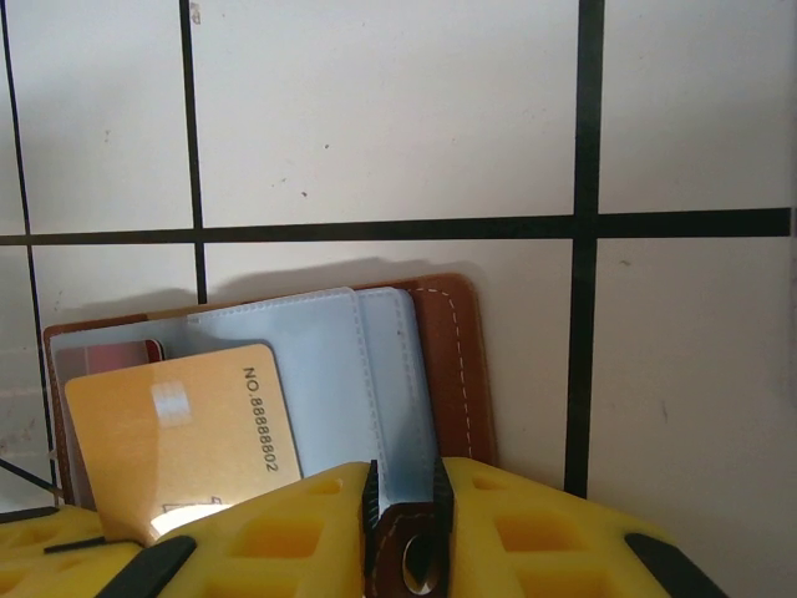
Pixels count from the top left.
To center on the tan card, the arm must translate left.
